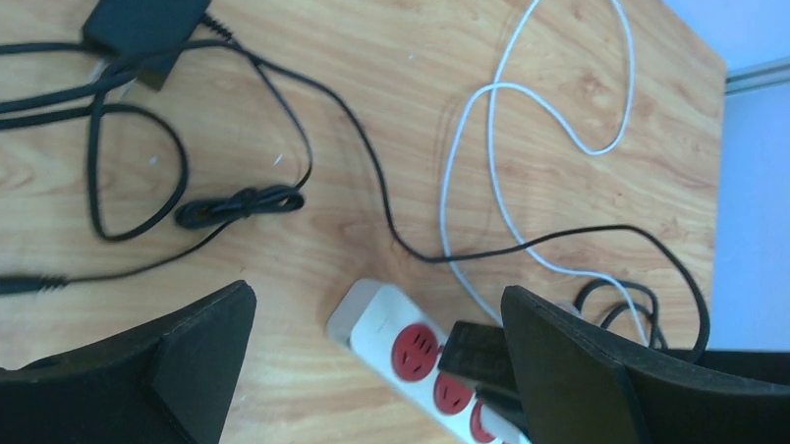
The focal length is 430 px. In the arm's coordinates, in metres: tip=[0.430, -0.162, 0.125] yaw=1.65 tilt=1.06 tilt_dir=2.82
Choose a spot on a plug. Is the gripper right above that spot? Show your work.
Plug: pixel (481, 355)
Going straight down, the gripper lands at: (269, 276)
Error right in the image ~ 0.077 m
Error up in the image ~ -0.035 m
Image right, in the arm's axes = (cos(yaw), sin(yaw)) = (cos(1.65), sin(1.65)) = (-0.079, 0.997)
Image up, in the arm's axes = (-sin(yaw), cos(yaw)) = (-0.997, -0.079)
Move = error right * image right + error up * image up = 0.077 * (-0.079, 0.997) + (-0.035) * (-0.997, -0.079) = (0.029, 0.080) m
Target = tip + move = (0.430, -0.162) + (0.029, 0.080) = (0.459, -0.082) m
Length of the move = sqrt(0.029**2 + 0.080**2) = 0.085 m
Lined up (within 0.02 m)? 0.085 >= 0.02, so no
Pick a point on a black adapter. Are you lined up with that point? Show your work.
Black adapter: pixel (144, 20)
Going straight down, the gripper lands at: (269, 276)
Error right in the image ~ -0.071 m
Error up in the image ~ 0.111 m
Image right, in the arm's axes = (cos(yaw), sin(yaw)) = (cos(1.65), sin(1.65)) = (-0.079, 0.997)
Image up, in the arm's axes = (-sin(yaw), cos(yaw)) = (-0.997, -0.079)
Move = error right * image right + error up * image up = -0.071 * (-0.079, 0.997) + 0.111 * (-0.997, -0.079) = (-0.105, -0.080) m
Target = tip + move = (0.430, -0.162) + (-0.105, -0.080) = (0.325, -0.242) m
Length of the move = sqrt((-0.105)**2 + (-0.080)**2) = 0.132 m
Lined up (within 0.02 m)? 0.132 >= 0.02, so no
